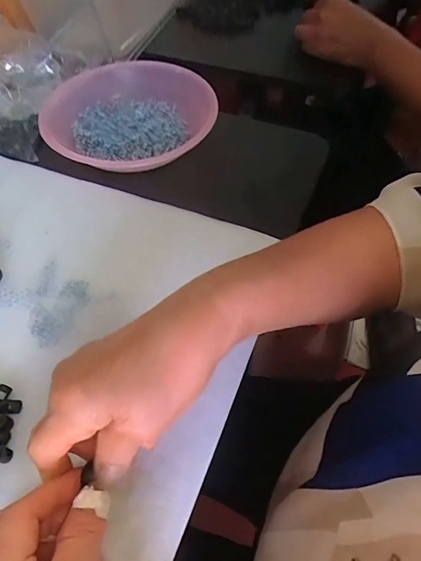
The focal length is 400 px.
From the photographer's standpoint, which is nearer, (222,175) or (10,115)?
(10,115)

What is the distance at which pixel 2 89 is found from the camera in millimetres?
491

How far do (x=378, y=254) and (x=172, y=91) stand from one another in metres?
0.352

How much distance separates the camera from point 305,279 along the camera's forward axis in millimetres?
249

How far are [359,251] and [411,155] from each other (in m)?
0.488

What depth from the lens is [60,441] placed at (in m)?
0.210

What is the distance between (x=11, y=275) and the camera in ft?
1.163

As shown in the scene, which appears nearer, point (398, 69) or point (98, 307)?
point (98, 307)

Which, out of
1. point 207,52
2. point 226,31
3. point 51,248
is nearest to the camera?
point 51,248

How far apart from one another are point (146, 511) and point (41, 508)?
67 mm

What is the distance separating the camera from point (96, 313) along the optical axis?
0.331m

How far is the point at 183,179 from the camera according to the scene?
60.6cm

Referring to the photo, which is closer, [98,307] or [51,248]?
[98,307]

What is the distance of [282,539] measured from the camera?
28.1 centimetres

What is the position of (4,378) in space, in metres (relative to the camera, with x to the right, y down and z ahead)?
(-0.153, 0.073, 0.302)

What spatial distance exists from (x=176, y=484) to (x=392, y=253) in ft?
0.679

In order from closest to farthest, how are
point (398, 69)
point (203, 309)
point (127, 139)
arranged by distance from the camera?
point (203, 309) < point (127, 139) < point (398, 69)

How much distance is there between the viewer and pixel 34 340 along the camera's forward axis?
318 mm

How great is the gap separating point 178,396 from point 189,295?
2.20 inches

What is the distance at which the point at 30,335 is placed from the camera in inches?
12.60

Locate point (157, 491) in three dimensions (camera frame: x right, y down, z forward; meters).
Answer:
(-0.034, 0.136, 0.255)

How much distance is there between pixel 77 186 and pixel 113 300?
154 millimetres

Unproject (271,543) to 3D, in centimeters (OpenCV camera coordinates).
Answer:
(4.6, 19.6, 29.1)
